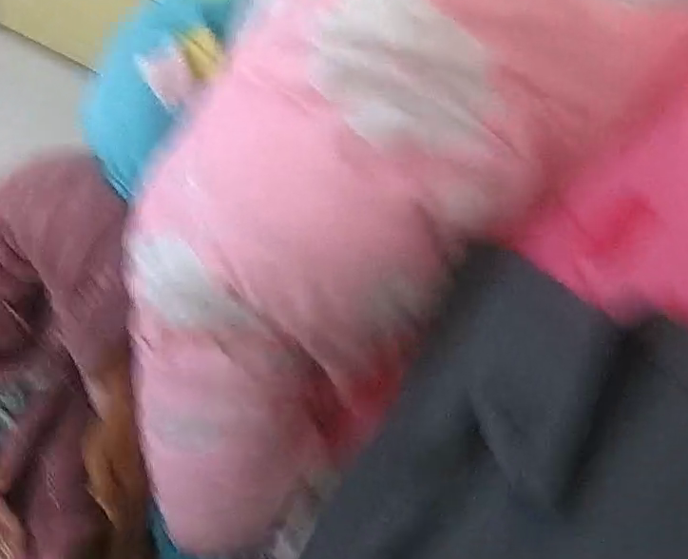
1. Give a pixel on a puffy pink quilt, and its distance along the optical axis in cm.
x=296, y=237, 40.2cm
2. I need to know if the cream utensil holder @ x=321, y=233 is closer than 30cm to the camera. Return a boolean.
The camera can't see the cream utensil holder from here.
